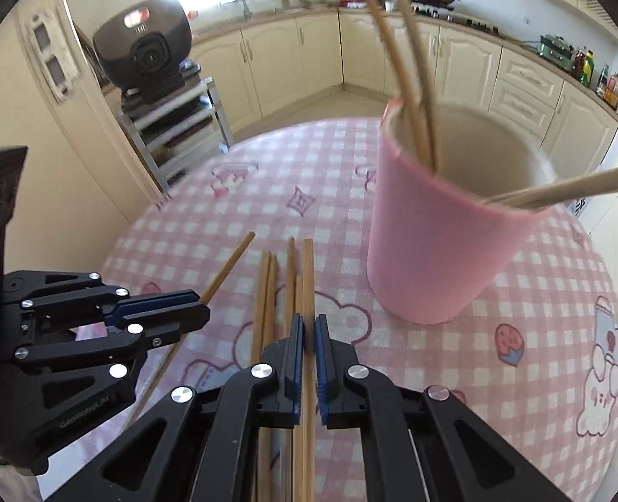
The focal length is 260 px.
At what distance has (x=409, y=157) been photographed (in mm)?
74

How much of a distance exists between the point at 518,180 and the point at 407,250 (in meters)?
0.068

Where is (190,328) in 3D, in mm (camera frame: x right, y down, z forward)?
(-65, 42, 126)

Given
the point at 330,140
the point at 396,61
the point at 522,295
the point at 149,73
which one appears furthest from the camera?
the point at 149,73

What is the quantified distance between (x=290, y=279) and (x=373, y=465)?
137mm

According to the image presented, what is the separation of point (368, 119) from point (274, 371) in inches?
11.80

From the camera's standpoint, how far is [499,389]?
0.112 m

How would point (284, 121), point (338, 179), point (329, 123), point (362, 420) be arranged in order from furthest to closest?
point (284, 121), point (329, 123), point (338, 179), point (362, 420)

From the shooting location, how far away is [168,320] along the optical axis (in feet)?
0.376

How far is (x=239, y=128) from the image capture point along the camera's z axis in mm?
1489

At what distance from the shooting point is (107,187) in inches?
10.09

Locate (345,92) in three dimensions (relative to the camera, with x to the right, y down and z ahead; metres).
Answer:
(0.302, -1.328, 1.847)

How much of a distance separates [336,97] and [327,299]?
2061 mm

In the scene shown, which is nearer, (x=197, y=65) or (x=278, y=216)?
(x=278, y=216)

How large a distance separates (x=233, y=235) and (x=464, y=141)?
0.580 feet

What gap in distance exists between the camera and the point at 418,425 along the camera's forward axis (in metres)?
0.059

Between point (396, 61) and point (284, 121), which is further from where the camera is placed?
point (284, 121)

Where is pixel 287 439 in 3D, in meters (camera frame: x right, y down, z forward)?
(-0.012, 0.107, 0.118)

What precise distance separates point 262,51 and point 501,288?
168.3 cm

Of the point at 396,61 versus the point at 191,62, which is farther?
the point at 191,62

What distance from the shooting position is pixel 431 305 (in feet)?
0.406

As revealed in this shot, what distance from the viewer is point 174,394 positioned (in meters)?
0.061

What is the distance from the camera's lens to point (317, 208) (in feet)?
0.686
